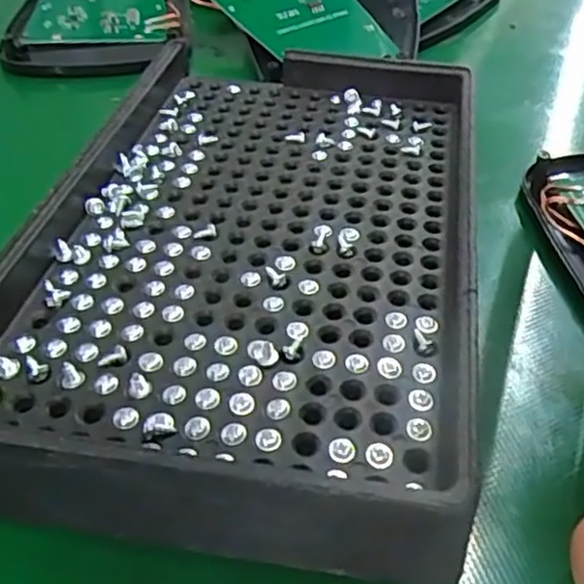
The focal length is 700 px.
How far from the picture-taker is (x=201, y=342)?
0.433 ft

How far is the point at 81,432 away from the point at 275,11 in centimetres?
17.6

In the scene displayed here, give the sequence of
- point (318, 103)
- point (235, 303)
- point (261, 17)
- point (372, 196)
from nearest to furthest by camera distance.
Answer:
point (235, 303)
point (372, 196)
point (318, 103)
point (261, 17)

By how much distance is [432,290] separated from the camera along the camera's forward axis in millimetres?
141

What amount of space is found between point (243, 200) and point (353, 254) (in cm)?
3.1

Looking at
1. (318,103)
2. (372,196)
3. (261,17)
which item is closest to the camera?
(372,196)

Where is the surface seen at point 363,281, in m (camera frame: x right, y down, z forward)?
(0.015, -0.002, 0.143)

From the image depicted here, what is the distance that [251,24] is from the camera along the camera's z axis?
0.238 metres

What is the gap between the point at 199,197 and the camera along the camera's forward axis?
164 mm

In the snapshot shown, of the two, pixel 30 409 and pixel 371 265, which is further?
pixel 371 265

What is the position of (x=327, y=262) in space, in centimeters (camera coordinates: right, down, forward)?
(0.7, -0.6, 14.7)

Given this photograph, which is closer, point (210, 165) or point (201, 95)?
point (210, 165)

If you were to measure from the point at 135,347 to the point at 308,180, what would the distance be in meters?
0.062

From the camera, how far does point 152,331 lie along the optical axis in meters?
0.135

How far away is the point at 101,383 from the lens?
12.6 centimetres

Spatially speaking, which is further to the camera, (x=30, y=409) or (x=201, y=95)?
(x=201, y=95)

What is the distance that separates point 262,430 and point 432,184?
0.080 metres

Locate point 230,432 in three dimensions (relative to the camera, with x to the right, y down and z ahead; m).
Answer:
(-0.010, 0.023, 0.119)

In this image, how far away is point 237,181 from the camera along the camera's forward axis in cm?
16.8

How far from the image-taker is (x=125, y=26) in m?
0.256

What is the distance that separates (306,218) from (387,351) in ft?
0.136

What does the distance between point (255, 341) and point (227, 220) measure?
3.8 centimetres

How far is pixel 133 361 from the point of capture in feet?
0.423
